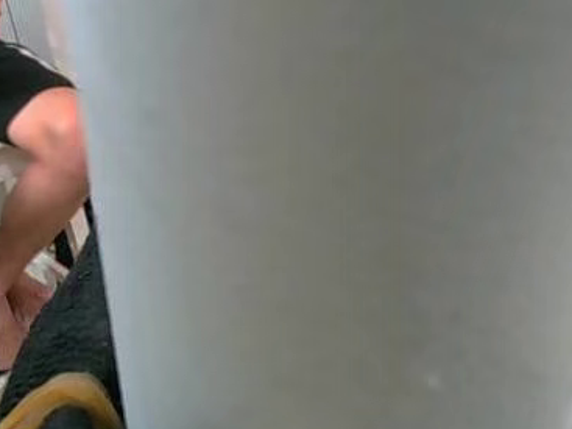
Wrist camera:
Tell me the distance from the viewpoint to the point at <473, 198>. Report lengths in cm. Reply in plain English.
In camera coordinates, the point at <473, 198> has a depth of 5.6 centimetres.
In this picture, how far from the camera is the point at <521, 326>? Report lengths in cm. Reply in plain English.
The distance from the camera to the point at <521, 326> is 6.3 centimetres.
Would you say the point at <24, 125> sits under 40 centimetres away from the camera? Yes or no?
no
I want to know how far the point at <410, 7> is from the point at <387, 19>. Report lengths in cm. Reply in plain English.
The Euclidean distance from the point at <410, 7> to the point at <387, 19> measures 0.2 centimetres.
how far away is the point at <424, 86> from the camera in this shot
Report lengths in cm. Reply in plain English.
The depth of the point at <424, 86> is 5.1 centimetres.
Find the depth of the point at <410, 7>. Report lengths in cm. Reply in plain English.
Measured from the camera, the point at <410, 7> is 4.8 centimetres away.
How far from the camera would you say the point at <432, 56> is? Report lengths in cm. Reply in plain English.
The point at <432, 56> lies at roughly 5.0 centimetres from the camera.
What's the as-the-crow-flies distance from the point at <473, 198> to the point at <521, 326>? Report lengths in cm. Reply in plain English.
The 3D distance between the point at <473, 198> and the point at <521, 326> comes to 1.5 centimetres.
